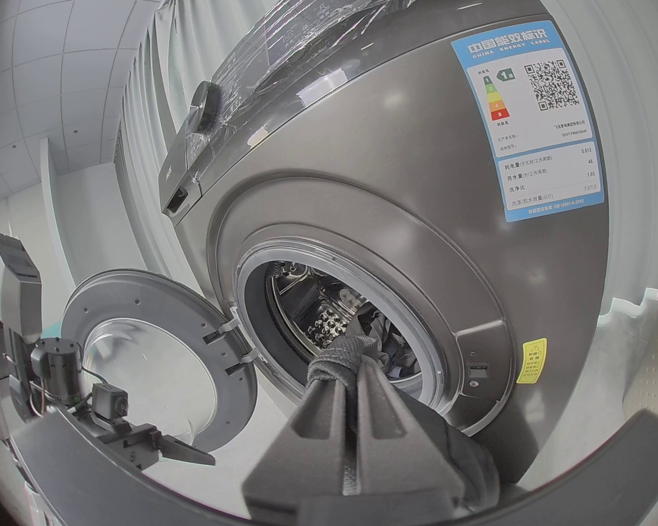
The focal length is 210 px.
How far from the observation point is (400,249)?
5.98 inches

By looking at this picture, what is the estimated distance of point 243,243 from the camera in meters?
0.270

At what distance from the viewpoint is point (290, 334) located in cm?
42.4

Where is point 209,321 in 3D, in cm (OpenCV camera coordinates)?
(-21.6, 10.7, 35.3)

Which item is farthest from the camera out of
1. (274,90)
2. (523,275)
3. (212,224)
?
(212,224)

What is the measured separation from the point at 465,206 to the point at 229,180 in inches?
8.99

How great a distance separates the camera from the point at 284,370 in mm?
383

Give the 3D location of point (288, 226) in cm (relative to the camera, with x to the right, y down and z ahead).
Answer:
(-4.1, -3.7, 21.0)

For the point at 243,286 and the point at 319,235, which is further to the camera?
the point at 243,286

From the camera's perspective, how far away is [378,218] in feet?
0.492

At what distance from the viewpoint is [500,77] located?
6.4cm

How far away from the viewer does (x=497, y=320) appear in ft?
0.422

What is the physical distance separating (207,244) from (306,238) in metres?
0.208

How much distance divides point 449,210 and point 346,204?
7.7 cm

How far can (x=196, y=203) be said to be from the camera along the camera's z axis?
282 mm

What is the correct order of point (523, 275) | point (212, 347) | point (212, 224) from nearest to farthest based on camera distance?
point (523, 275) → point (212, 224) → point (212, 347)

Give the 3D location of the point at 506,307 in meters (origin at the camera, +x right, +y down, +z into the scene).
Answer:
(0.123, 0.034, 0.118)

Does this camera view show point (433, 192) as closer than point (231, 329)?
Yes

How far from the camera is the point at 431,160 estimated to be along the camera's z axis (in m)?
0.108

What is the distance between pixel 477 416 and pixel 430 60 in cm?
32.7

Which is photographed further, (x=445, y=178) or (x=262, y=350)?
(x=262, y=350)

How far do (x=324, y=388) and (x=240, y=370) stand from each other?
1.269 feet

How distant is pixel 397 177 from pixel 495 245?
0.076 meters
